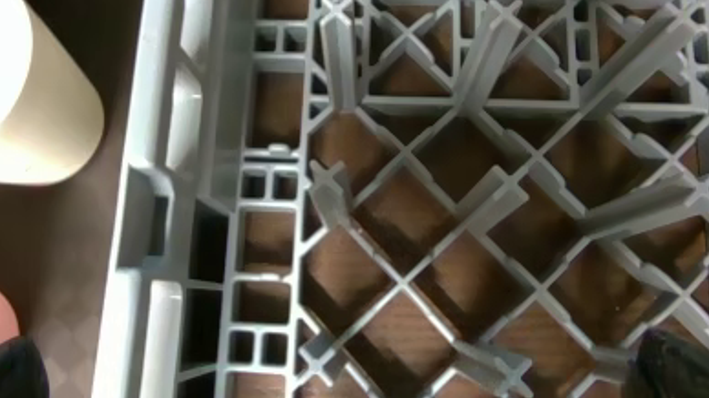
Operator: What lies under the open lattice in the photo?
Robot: A brown surface lies under the open lattice.
Operator: What distance is the grey rack at (207,117) from the camera at?
Robot: The camera is 0.211 meters from the grey rack at (207,117).
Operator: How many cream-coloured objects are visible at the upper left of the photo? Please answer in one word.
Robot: One
Operator: At what distance from the camera does pixel (2,302) appear?
Robot: 0.252 meters.
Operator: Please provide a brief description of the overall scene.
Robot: A grey plastic rack with an open, diagonal lattice base and upright prongs fills most of the view. A brown surface is visible through its openings. A cream-coloured, rounded object stands at the upper left, and part of a pink object appears at the left edge.
Operator: How far away from the viewer does pixel (70,282) sit?
Robot: It's 0.259 meters away.
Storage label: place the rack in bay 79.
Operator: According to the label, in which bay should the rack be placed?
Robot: The rack should be placed in bay 79.
Operator: which is nearer, pixel (371,225) or pixel (203,170)
Robot: Pixel (203,170) is closest.
